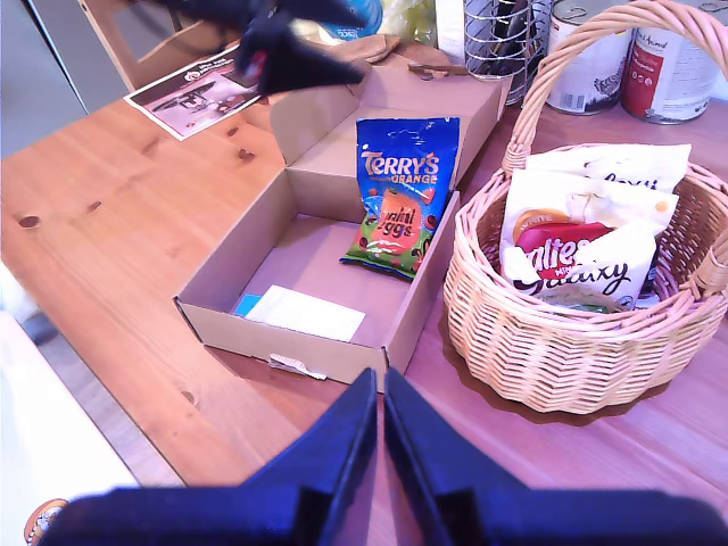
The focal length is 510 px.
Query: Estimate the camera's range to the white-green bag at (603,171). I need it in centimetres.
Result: ~40.5 cm
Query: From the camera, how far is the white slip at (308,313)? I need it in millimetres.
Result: ~504 mm
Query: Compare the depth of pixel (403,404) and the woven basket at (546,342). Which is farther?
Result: the woven basket at (546,342)
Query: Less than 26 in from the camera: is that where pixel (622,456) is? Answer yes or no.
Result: yes
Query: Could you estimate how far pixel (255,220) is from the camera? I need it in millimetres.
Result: ~529 mm
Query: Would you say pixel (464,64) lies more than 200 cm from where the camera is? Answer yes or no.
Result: no
